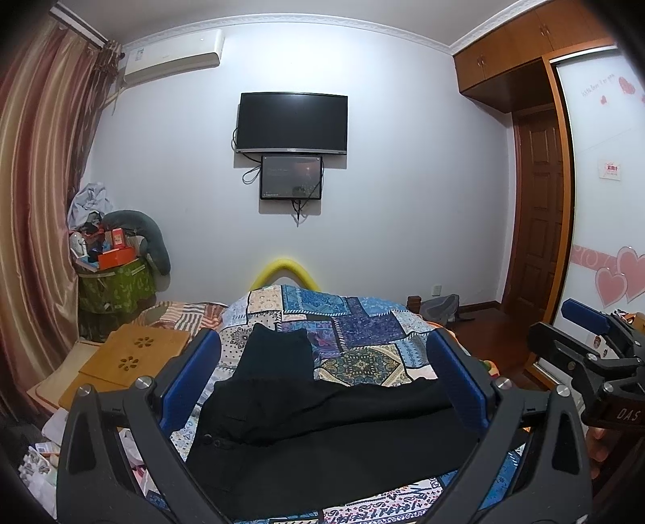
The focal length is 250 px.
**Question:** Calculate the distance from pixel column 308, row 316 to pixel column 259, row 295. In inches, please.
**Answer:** 8.9 in

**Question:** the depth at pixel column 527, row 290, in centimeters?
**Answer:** 172.3 cm

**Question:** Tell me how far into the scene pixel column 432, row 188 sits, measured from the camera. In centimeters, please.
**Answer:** 174.6 cm

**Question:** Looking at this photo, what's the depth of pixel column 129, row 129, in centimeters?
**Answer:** 127.0 cm

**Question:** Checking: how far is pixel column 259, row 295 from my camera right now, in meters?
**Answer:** 0.949 m

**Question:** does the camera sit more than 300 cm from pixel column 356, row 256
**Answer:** no

